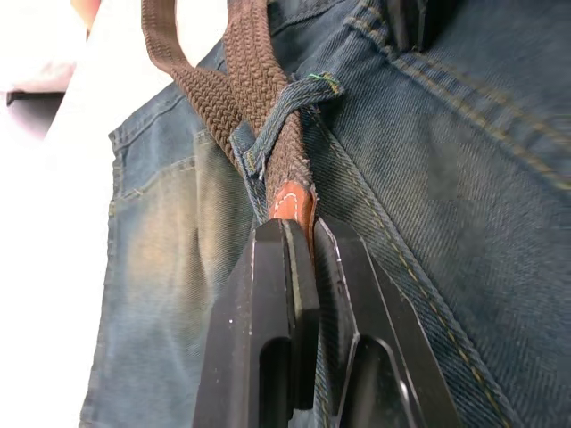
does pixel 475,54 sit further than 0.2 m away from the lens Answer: no
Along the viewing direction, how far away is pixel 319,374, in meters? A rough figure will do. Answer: 0.07 m
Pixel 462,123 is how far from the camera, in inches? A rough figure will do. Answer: 4 in
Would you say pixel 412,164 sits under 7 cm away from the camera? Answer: no
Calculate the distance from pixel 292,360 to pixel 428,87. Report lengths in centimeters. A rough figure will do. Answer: 10 cm
